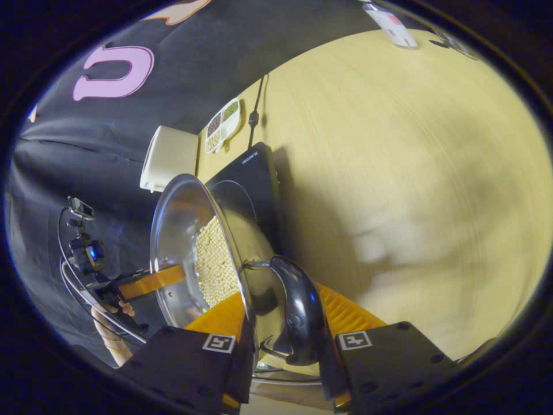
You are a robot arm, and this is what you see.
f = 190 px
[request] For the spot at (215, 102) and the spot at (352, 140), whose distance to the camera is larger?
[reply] The spot at (215, 102)
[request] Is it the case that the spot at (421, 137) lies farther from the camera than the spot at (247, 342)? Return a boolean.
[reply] True
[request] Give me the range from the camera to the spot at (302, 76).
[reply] Roughly 31.5 centimeters
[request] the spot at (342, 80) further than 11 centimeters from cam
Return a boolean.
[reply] True
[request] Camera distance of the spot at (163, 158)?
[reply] Roughly 45.8 centimeters
